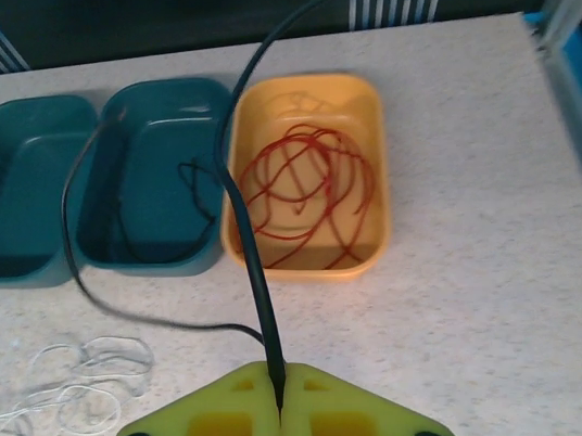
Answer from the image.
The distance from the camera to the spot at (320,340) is 16.9 inches.
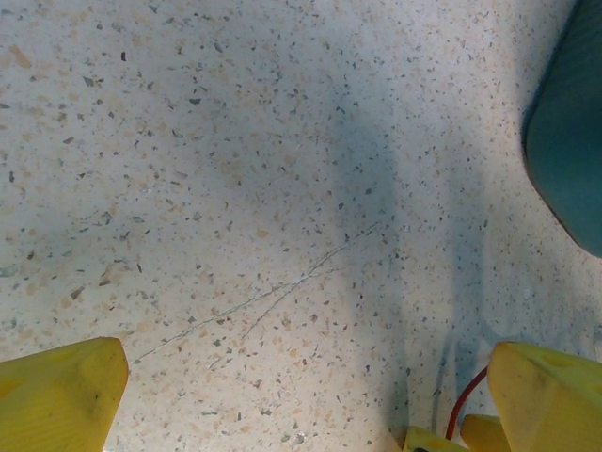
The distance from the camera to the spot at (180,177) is 5.5 inches.
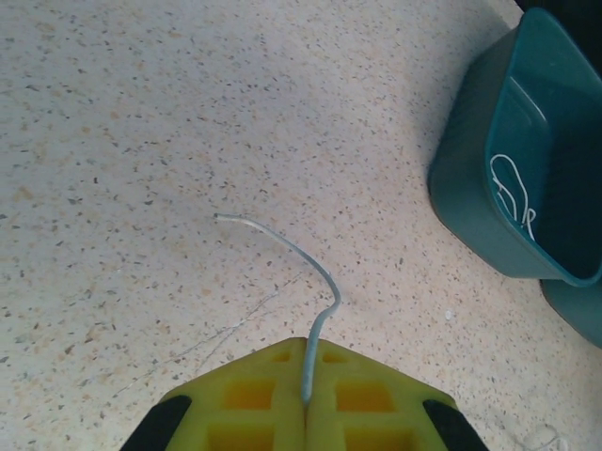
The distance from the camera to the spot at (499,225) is 10.4 inches.
